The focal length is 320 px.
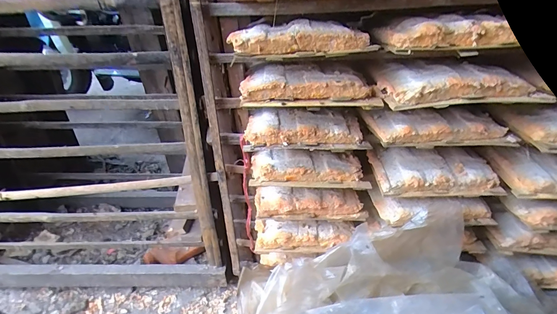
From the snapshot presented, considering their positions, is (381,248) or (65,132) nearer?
(381,248)

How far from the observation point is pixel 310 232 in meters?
0.679

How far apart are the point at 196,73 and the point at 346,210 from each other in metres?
0.402

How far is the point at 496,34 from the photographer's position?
458 mm

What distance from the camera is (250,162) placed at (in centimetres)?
66.5

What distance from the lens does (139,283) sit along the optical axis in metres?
0.858

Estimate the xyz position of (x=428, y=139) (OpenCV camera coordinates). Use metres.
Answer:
(0.258, -0.030, 0.544)

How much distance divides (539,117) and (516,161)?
99 mm

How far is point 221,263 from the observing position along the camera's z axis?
2.728ft

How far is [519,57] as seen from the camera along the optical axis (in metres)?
0.572

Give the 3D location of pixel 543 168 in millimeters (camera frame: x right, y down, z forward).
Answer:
(493, 21, 587)

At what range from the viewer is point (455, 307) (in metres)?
0.521

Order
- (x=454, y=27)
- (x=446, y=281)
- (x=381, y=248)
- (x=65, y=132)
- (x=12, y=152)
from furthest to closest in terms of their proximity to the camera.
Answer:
1. (x=65, y=132)
2. (x=12, y=152)
3. (x=381, y=248)
4. (x=446, y=281)
5. (x=454, y=27)

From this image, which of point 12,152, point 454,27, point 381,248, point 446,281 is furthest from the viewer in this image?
point 12,152

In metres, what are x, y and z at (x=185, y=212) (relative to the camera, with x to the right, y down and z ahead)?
(-0.225, 0.135, 0.767)

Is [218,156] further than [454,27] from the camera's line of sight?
Yes

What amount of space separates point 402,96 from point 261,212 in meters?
0.346

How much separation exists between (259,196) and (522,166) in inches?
20.31

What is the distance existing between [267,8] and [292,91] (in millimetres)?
146

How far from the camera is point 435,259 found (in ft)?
2.006

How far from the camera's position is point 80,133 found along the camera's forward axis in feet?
3.443

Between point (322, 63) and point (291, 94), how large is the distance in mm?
115

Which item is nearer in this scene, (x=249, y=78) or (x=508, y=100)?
(x=508, y=100)
